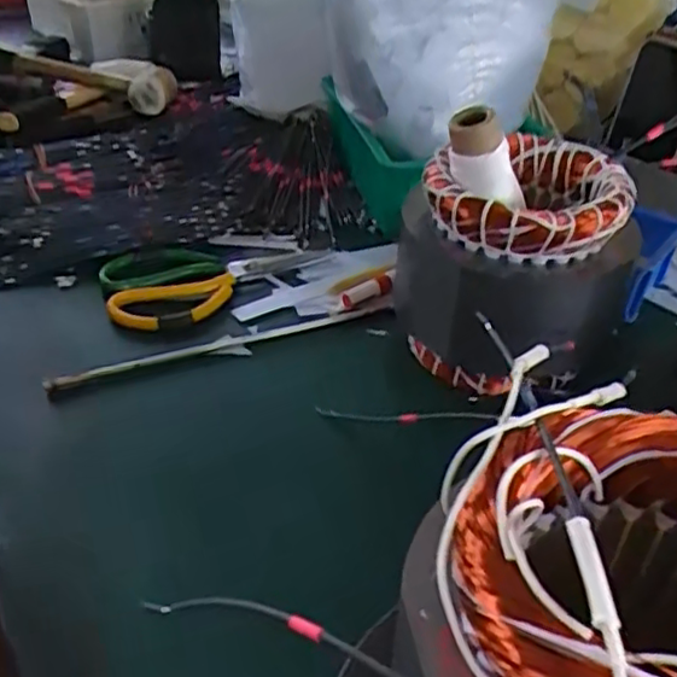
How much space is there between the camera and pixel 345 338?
0.57 meters

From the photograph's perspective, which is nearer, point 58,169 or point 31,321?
point 31,321

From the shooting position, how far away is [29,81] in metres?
0.87

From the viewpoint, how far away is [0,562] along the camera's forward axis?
0.40m

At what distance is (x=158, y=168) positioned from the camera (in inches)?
28.42

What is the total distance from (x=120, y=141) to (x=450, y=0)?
0.34m

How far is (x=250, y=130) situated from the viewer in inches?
32.04

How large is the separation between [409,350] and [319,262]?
14.1cm

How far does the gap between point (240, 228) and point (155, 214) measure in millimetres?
77

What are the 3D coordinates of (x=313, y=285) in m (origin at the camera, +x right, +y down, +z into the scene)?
(-0.021, -0.044, 0.622)

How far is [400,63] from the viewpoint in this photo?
64.8cm

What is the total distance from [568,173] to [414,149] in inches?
7.46

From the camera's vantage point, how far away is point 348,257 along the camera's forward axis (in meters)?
0.66

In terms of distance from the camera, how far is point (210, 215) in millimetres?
675

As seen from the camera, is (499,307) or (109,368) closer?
(499,307)

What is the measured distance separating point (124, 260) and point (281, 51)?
0.34 meters

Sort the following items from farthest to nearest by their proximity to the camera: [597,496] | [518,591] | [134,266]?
[134,266] > [597,496] > [518,591]

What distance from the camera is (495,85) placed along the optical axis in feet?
2.31

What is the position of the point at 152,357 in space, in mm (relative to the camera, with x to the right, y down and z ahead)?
(-133, 14, 535)

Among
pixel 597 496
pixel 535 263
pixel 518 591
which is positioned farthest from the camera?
pixel 535 263

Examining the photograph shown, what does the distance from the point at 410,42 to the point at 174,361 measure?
341 millimetres

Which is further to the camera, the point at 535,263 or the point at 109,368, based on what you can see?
the point at 109,368

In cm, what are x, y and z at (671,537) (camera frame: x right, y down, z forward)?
(12.3, 7.3, 27.7)
